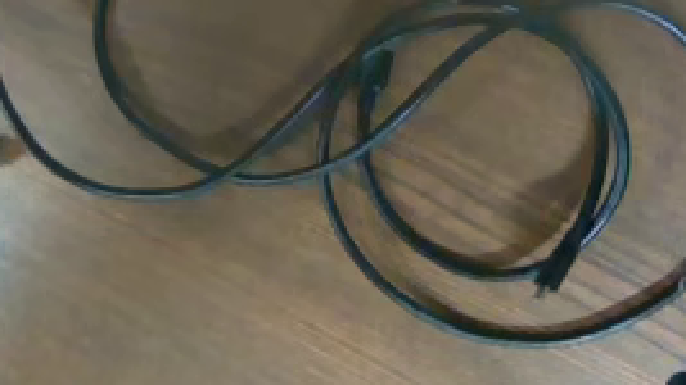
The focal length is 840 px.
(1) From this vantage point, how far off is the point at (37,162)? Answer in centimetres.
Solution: 42.2 cm
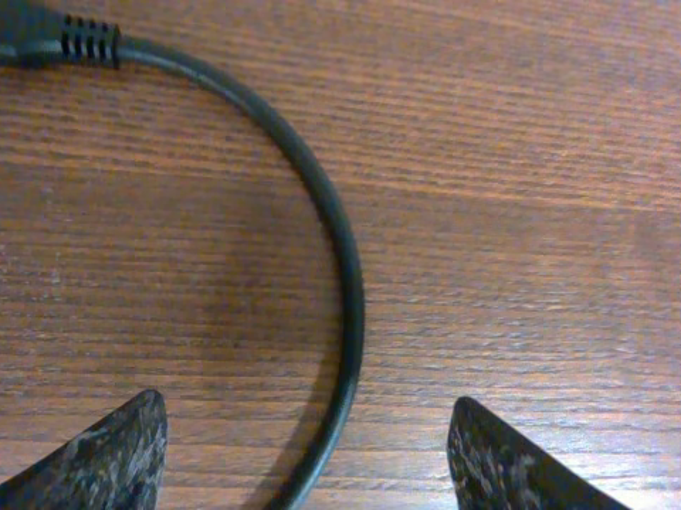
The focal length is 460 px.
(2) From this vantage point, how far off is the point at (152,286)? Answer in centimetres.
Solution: 11.7 cm
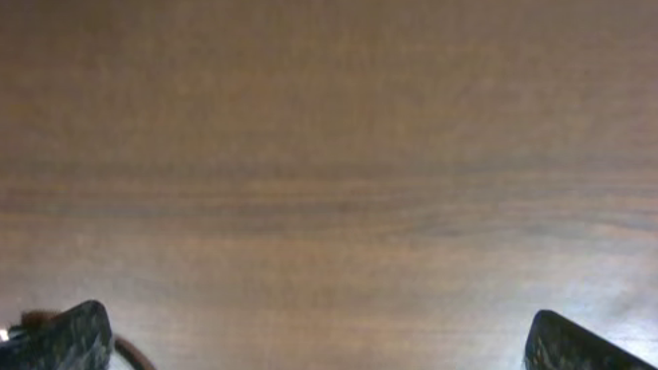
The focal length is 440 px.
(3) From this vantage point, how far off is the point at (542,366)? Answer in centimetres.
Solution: 9.2 cm
